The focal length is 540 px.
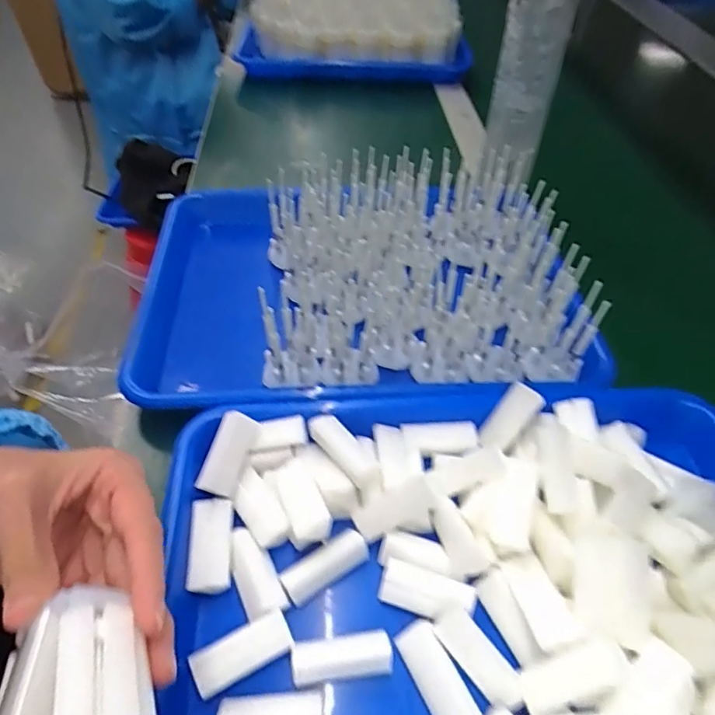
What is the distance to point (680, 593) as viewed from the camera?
25.0cm

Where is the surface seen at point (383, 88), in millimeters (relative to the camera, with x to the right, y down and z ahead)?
(35, -363, 727)

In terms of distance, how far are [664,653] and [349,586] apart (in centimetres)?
14.5

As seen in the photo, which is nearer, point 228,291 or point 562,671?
point 562,671

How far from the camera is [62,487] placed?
223mm

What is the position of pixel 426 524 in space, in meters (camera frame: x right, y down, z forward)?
(0.037, 0.091, 0.293)

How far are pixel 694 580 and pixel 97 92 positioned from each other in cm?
128.1

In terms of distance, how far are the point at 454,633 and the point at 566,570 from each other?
0.204 ft

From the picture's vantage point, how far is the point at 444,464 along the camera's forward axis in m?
0.311

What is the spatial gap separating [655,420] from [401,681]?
0.215m

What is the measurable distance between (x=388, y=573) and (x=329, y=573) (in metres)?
0.031

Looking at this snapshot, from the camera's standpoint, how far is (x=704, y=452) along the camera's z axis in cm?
32.7

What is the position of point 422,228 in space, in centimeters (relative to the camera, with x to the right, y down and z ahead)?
(5.8, -11.6, 48.3)

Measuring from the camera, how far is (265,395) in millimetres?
342

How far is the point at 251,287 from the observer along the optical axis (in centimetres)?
43.1

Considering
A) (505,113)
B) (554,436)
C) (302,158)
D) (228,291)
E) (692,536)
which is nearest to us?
(692,536)

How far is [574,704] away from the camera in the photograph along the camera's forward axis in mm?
223

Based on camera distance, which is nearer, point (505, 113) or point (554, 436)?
point (554, 436)

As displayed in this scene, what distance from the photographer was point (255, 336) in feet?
1.273

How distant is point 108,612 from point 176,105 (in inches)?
43.76

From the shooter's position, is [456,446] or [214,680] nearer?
[214,680]

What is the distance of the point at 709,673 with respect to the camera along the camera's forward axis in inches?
9.06

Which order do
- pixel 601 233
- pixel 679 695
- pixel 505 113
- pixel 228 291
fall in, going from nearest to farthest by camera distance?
pixel 679 695
pixel 228 291
pixel 505 113
pixel 601 233
